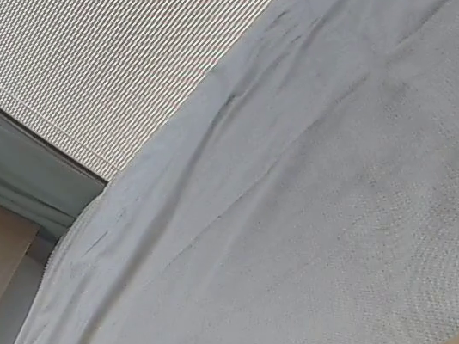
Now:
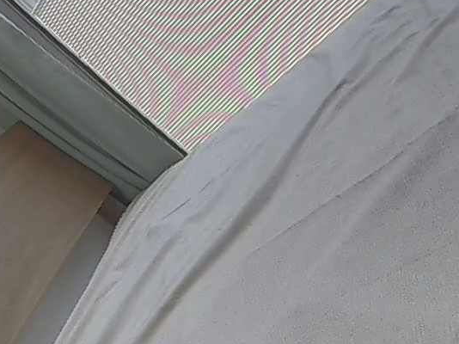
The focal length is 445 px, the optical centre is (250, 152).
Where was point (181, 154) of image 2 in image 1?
[103, 185]
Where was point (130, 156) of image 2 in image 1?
[53, 195]
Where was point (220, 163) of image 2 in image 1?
[133, 192]
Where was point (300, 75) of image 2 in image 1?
[203, 92]
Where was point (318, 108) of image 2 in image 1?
[212, 125]
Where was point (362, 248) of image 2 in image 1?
[237, 270]
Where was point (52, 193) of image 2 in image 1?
out of view
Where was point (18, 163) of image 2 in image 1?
out of view
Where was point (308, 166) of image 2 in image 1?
[199, 187]
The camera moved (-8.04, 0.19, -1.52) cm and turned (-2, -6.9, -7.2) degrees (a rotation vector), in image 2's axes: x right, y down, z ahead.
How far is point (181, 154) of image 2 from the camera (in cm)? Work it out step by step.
Same point in image 1: (103, 185)
Lens distortion: too large to triangulate
Depth ~ 144.9 cm
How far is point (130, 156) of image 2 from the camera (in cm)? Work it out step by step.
Same point in image 1: (53, 195)
Lens distortion: too large to triangulate
Depth ~ 137.5 cm
